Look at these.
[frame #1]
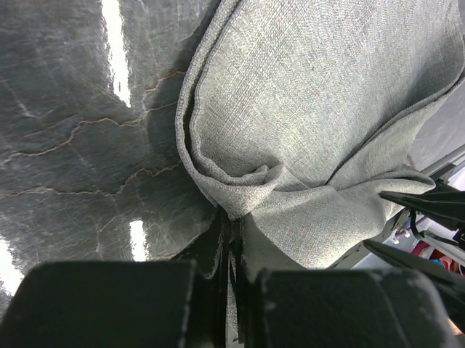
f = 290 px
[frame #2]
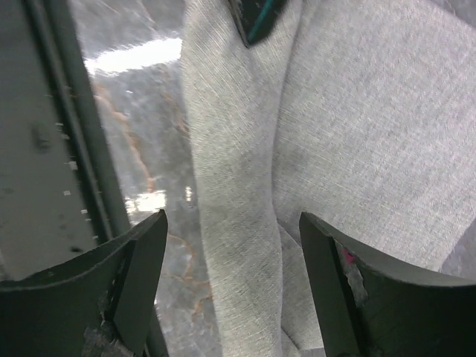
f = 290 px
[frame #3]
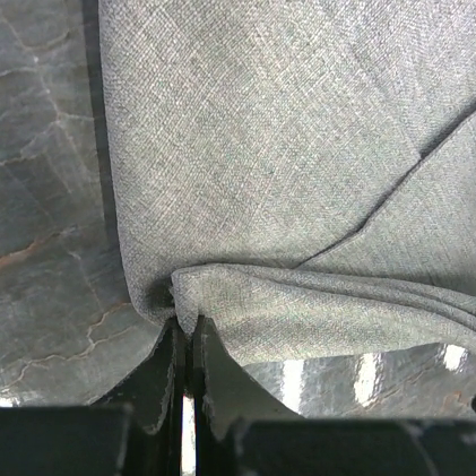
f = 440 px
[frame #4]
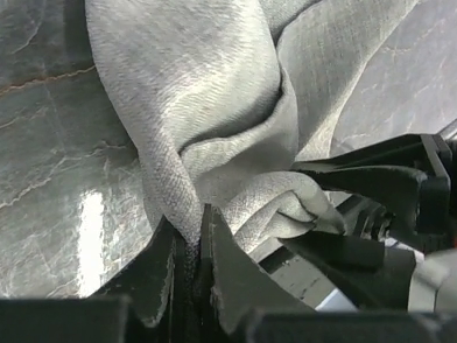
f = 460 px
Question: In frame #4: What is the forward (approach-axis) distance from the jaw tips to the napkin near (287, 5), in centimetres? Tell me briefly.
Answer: That'd be 11.2 centimetres.

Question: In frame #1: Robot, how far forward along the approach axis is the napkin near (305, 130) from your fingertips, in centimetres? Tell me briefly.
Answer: The napkin near (305, 130): 4.3 centimetres.

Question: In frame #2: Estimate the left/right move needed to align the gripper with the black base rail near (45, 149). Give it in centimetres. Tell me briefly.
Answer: Something like 11.3 centimetres to the left.

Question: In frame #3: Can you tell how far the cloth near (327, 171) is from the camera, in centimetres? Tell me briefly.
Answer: Maybe 15.5 centimetres.

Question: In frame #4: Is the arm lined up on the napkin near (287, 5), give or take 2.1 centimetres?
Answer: No.

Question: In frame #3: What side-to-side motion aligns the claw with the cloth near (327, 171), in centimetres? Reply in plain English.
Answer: 4.7 centimetres to the right to line up with the cloth near (327, 171).

